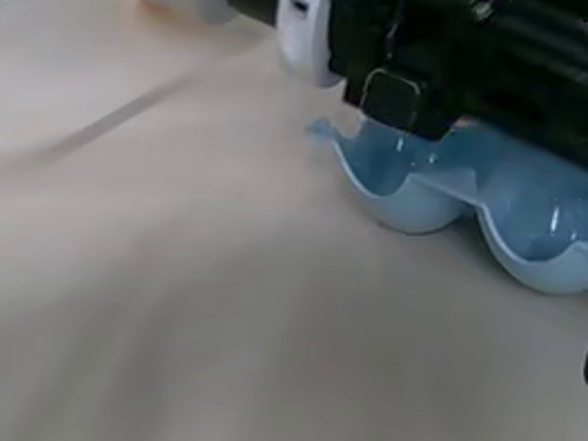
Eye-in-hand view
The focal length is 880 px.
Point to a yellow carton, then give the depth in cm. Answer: I can't tell, because I don't see any yellow carton.
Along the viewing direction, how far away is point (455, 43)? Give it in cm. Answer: 20.2 cm
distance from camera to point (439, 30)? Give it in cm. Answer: 20.2 cm
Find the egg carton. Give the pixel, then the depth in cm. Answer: (562, 246), 23.8 cm
